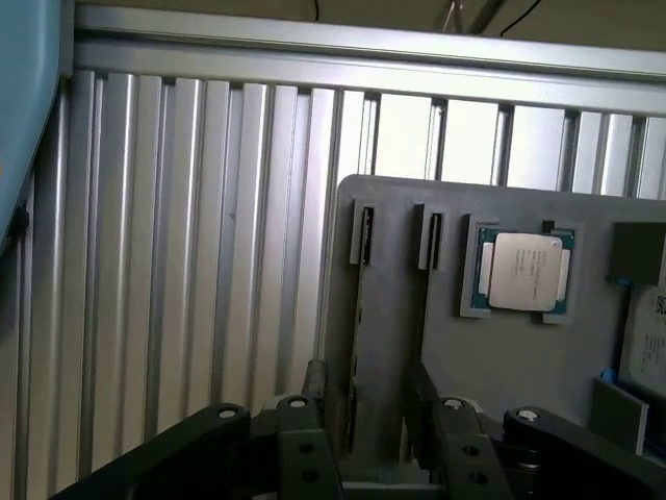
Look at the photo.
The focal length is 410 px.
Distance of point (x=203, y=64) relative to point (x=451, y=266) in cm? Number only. 18.7
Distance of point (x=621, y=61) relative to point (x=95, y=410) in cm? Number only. 38.1
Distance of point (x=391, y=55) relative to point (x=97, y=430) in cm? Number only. 29.1
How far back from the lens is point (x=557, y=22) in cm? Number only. 99.4
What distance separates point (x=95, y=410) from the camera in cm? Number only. 25.2
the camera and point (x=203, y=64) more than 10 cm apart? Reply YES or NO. YES
